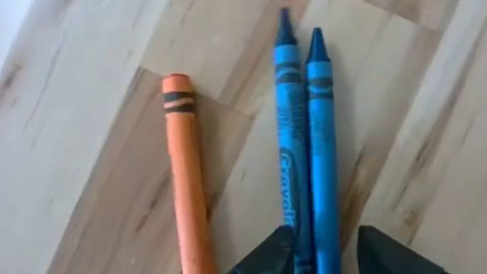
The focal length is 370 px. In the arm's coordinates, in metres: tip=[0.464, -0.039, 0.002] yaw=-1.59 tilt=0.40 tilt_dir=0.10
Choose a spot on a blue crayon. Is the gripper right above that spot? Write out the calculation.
Blue crayon: pixel (320, 190)
Where the gripper would land: (330, 243)
Gap right in the picture: about -0.003 m
Gap up in the picture: about 0.017 m
Picture right, in the arm's axes = (cos(yaw), sin(yaw)) = (cos(-1.59), sin(-1.59)) = (-0.019, -1.000)
Picture up, in the arm's axes = (-sin(yaw), cos(yaw)) = (1.000, -0.019)
Move = gap right * picture right + gap up * picture up = -0.003 * (-0.019, -1.000) + 0.017 * (1.000, -0.019) = (0.017, 0.003) m
Target = tip + move = (0.464, -0.039) + (0.017, 0.003) = (0.481, -0.036) m
Length of the move = sqrt(0.017^2 + 0.003^2) = 0.017 m
Lined up (within 0.02 m)? 0.017 < 0.02, so yes
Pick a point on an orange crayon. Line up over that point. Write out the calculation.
Orange crayon: pixel (189, 179)
Where the gripper would land: (330, 243)
Gap right in the picture: about -0.044 m
Gap up in the picture: about 0.020 m
Picture right, in the arm's axes = (cos(yaw), sin(yaw)) = (cos(-1.59), sin(-1.59)) = (-0.019, -1.000)
Picture up, in the arm's axes = (-sin(yaw), cos(yaw)) = (1.000, -0.019)
Move = gap right * picture right + gap up * picture up = -0.044 * (-0.019, -1.000) + 0.020 * (1.000, -0.019) = (0.021, 0.044) m
Target = tip + move = (0.464, -0.039) + (0.021, 0.044) = (0.485, 0.005) m
Length of the move = sqrt(0.021^2 + 0.044^2) = 0.049 m
Lined up before the move (within 0.02 m)? 0.049 >= 0.02, so no
